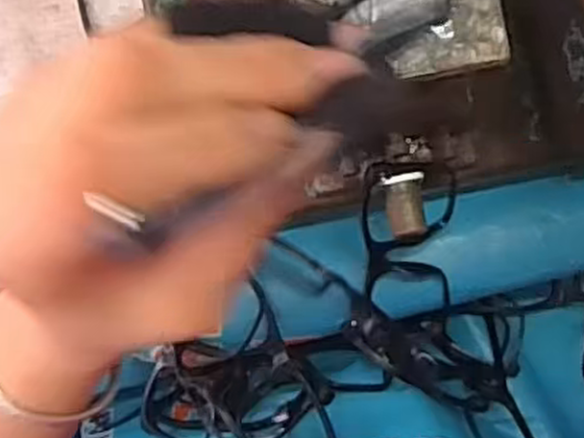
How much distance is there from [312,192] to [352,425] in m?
0.149

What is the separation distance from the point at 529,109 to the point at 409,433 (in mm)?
203

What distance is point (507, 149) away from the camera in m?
0.418

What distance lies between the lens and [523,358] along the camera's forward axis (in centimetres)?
54.8

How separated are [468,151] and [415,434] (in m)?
0.177

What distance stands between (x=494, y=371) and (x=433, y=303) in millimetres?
103

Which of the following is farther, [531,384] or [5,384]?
[531,384]

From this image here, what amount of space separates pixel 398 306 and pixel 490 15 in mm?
211

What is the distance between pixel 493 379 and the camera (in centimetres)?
51.1

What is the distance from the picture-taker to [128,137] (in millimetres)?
158

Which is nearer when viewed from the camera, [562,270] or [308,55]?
[308,55]

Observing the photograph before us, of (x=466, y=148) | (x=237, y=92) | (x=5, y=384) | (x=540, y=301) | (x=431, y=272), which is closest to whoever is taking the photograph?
(x=237, y=92)

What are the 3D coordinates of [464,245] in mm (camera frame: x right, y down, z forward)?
(101, 15, 444)

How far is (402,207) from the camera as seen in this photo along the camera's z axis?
0.377 m

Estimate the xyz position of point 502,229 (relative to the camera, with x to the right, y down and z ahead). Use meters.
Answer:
(0.123, 0.006, 0.443)

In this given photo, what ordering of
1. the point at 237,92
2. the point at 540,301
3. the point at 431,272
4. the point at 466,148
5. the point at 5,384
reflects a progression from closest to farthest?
the point at 237,92 < the point at 5,384 < the point at 466,148 < the point at 431,272 < the point at 540,301

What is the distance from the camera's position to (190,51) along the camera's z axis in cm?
16.9

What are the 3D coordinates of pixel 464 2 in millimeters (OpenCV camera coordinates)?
(62, -78, 274)

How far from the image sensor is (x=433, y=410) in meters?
0.477

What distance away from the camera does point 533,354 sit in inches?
21.87

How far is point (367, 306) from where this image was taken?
438mm

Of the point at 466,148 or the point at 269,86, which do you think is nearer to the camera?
the point at 269,86

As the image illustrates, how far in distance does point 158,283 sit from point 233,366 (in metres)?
0.308
